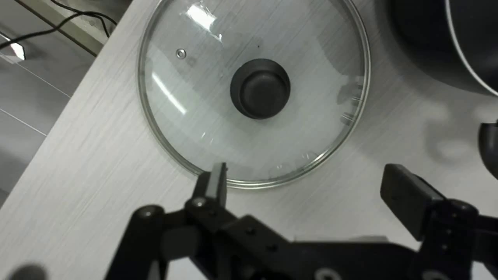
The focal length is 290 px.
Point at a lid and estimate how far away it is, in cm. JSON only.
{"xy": [255, 65], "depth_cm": 26.3}
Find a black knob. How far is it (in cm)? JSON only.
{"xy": [260, 86], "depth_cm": 25.5}
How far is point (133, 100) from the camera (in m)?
0.30
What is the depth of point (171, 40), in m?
0.29
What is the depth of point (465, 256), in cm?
8.3
